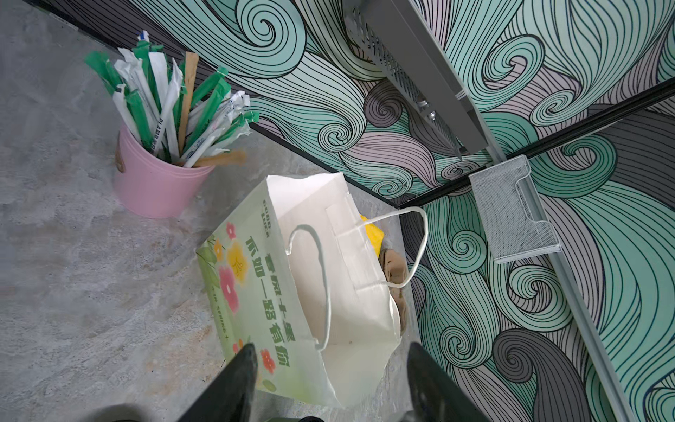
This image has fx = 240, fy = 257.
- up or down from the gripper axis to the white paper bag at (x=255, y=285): Down.
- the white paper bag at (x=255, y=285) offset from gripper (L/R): Left by 0.091 m.
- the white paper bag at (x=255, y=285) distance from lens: 0.277 m.
